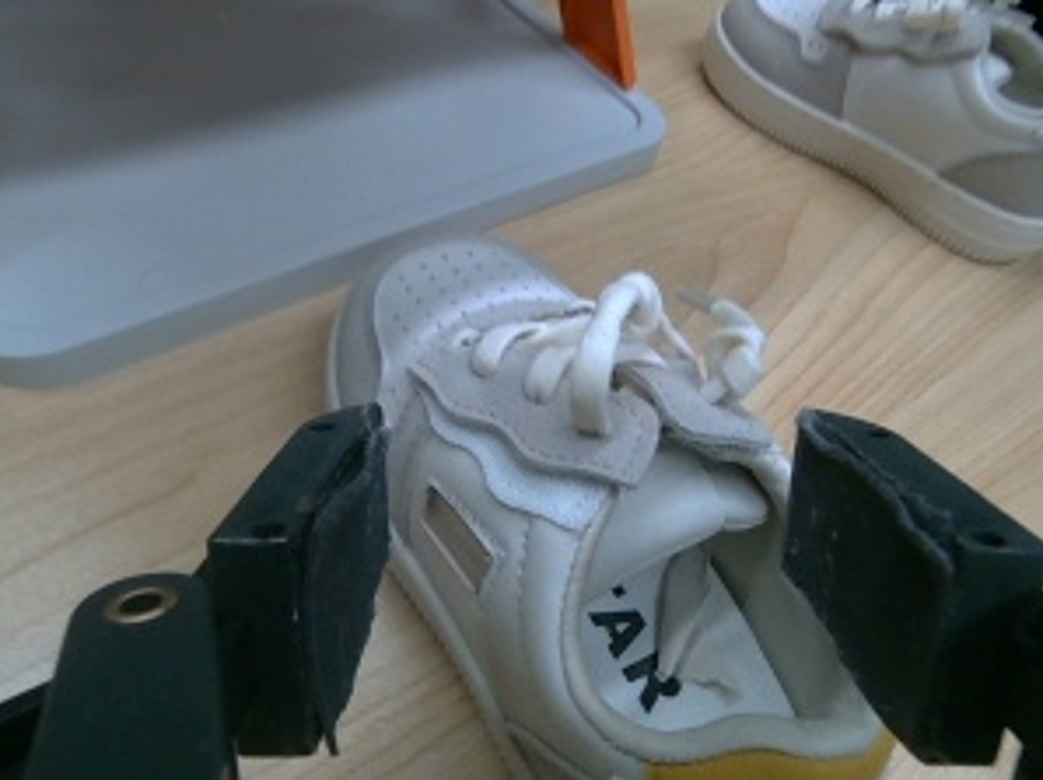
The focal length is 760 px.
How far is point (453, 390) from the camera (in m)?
0.131
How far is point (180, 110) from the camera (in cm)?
24.1
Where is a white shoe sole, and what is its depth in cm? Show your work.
Pixel: (992, 236)
Edge pixels: (704, 61), (1040, 248)
Apparent size = sqrt((1040 - 704)**2 + (248 - 61)**2) = 385 px
True size ~ 15.1 cm
Distance from the camera = focal length * true size / apparent size = 760 * 15.1 / 385 = 29.8 cm
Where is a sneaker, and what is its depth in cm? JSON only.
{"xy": [589, 466], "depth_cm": 10.6}
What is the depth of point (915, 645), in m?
0.073
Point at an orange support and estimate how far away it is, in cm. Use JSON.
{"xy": [610, 33], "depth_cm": 28.2}
